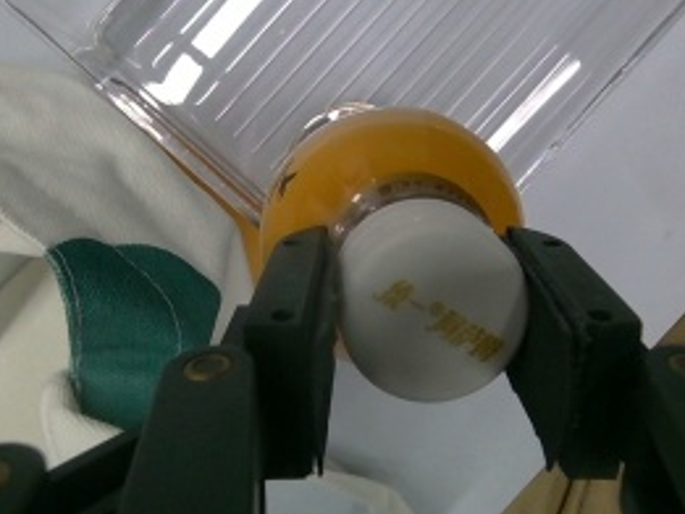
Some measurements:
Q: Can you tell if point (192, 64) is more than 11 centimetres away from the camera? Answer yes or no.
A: yes
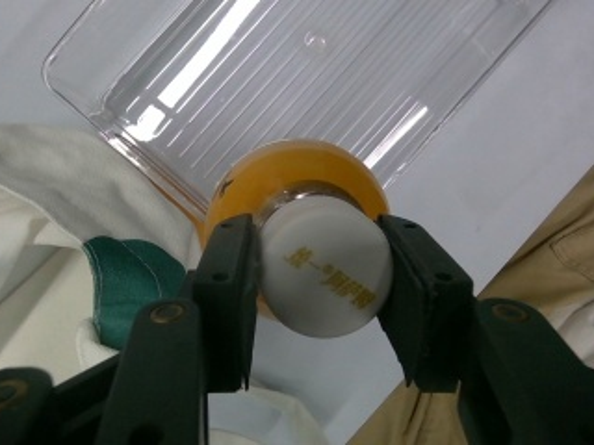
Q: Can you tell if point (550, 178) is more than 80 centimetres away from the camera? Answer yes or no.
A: no
